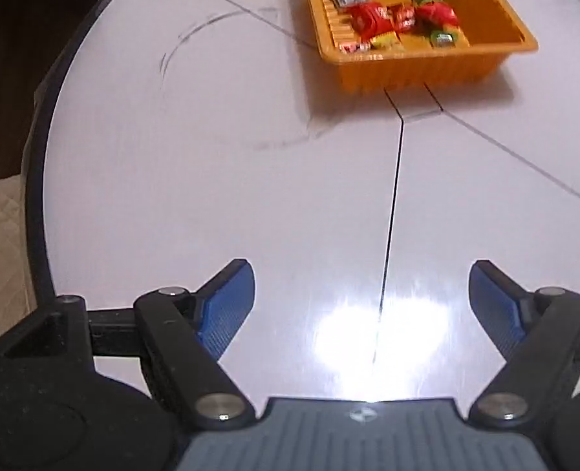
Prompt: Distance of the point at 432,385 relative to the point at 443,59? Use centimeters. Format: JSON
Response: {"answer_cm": 28.8}

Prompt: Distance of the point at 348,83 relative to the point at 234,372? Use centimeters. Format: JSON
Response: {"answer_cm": 28.1}

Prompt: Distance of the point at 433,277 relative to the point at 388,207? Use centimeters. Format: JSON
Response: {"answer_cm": 7.1}

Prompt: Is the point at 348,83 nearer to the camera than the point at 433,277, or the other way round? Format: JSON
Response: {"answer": "point at 433,277"}

